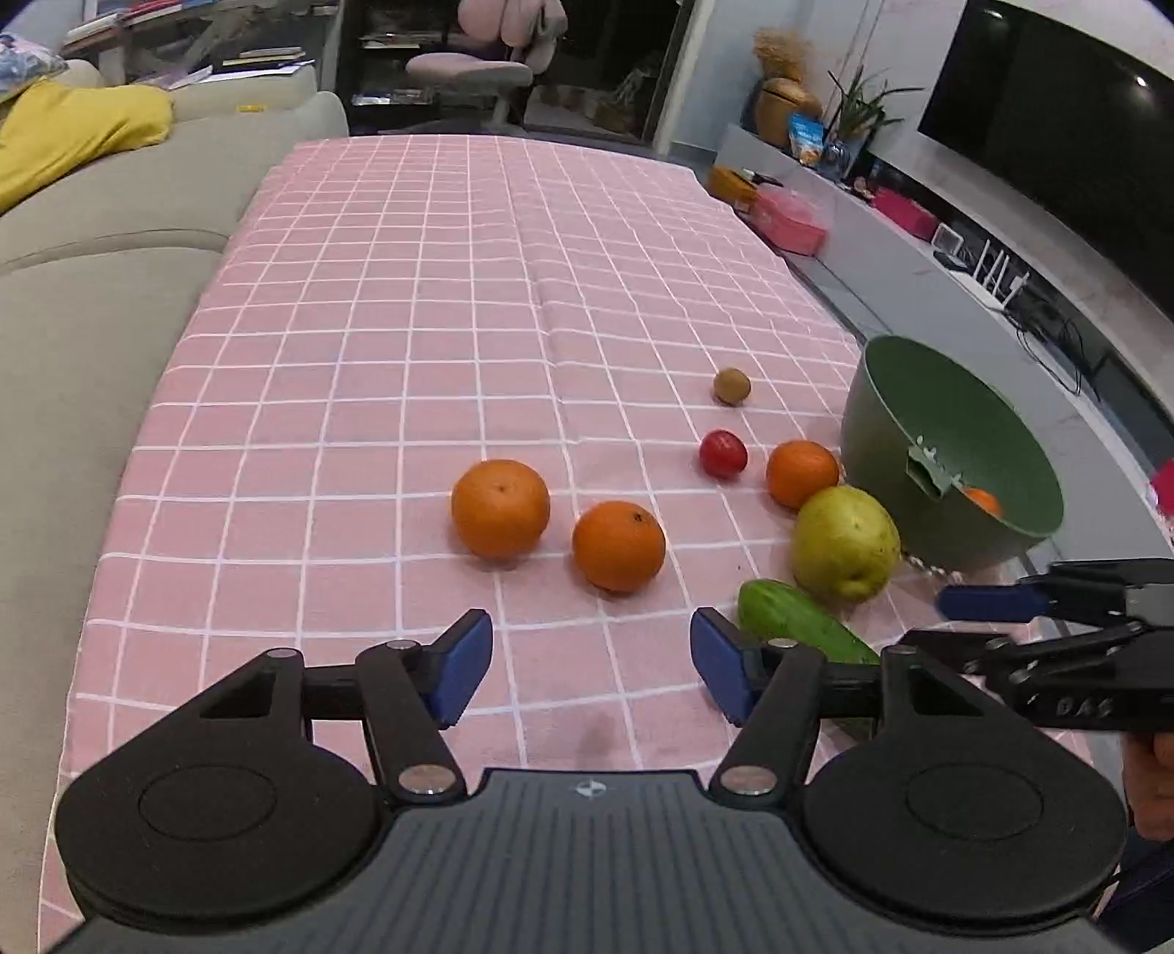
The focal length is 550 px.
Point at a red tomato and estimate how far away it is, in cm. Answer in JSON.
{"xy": [723, 453], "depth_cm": 32.4}
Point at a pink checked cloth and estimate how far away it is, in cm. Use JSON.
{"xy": [403, 309], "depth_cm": 38.5}
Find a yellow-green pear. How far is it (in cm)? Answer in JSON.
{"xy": [843, 543], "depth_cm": 25.3}
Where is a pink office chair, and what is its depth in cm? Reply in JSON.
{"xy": [471, 71], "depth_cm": 150.2}
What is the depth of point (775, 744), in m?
0.067
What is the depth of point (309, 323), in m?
0.354
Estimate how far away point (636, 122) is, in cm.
280.8
